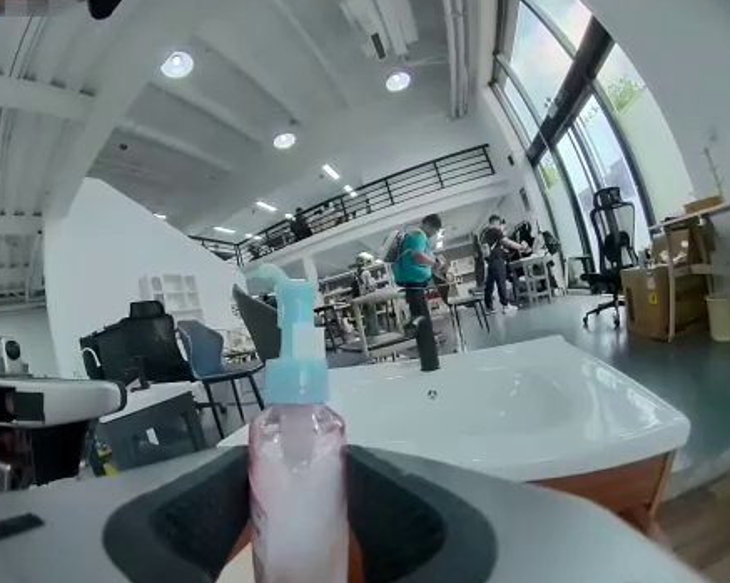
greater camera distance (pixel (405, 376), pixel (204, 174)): pixel (204, 174)
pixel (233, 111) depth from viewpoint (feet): 16
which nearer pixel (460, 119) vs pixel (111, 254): pixel (111, 254)
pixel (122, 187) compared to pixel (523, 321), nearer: pixel (523, 321)
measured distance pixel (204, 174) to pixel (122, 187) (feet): 8
